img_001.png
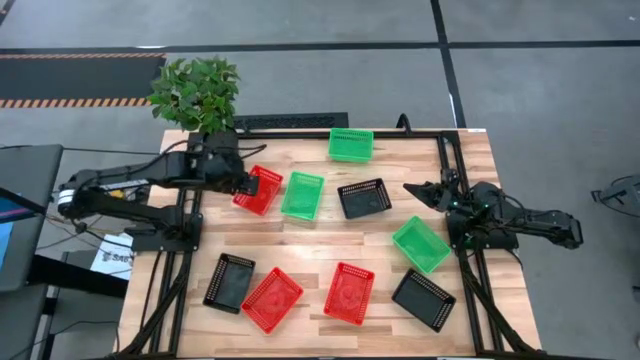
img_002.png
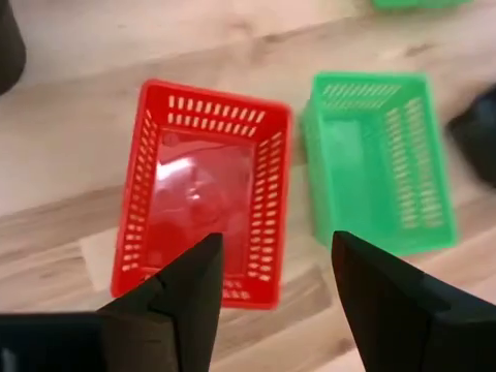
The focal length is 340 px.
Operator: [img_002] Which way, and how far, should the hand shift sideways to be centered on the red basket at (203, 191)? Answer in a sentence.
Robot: My estimate is 1.9in to the left.
